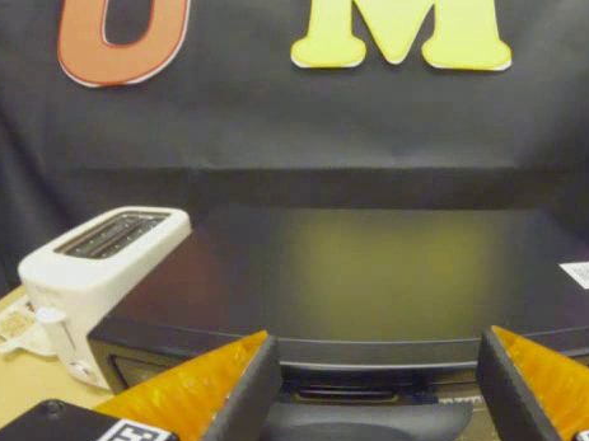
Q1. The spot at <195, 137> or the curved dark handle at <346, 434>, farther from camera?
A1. The spot at <195, 137>.

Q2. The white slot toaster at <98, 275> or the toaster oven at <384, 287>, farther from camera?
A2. The white slot toaster.

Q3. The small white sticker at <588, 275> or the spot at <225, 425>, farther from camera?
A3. The small white sticker at <588, 275>.

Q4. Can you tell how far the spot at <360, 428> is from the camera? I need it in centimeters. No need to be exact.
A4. Approximately 15 centimeters.

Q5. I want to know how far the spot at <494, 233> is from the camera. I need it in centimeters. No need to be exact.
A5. Estimated at 30 centimeters.

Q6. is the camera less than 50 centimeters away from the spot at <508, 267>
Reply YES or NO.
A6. YES

